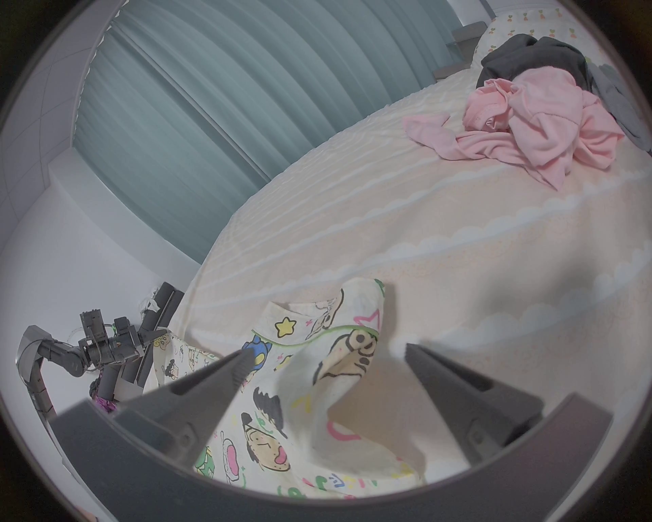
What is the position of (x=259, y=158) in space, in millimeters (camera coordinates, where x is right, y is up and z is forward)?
(-468, 728, 1092)

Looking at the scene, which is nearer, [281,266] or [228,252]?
[281,266]

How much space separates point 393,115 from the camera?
1.403 feet

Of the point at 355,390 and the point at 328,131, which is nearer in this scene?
the point at 355,390

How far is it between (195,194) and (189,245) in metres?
0.791

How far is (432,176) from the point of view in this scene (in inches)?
6.93

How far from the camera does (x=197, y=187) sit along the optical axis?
1.243 meters

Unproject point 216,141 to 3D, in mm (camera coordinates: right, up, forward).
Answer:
(-777, 849, 975)

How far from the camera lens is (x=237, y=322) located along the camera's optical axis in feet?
0.821

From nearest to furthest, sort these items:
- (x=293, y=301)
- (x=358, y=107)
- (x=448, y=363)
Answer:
(x=448, y=363)
(x=293, y=301)
(x=358, y=107)

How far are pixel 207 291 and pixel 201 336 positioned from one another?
7.50 inches

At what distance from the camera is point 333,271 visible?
18.6cm

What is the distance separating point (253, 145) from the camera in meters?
1.019

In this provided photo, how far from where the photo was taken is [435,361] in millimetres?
67

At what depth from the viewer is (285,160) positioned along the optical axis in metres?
1.109

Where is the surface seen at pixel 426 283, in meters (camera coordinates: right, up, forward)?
(0.073, -0.016, 0.116)

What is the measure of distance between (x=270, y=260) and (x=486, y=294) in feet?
0.977

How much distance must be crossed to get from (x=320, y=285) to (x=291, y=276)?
6.1 centimetres

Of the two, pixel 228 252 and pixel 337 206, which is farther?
pixel 228 252

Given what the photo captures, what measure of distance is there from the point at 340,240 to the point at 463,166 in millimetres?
173

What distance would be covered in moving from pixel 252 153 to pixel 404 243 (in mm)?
1316

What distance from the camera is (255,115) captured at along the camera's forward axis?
86.9 cm

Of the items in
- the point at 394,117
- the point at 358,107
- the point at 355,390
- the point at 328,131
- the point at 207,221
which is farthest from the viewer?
the point at 207,221
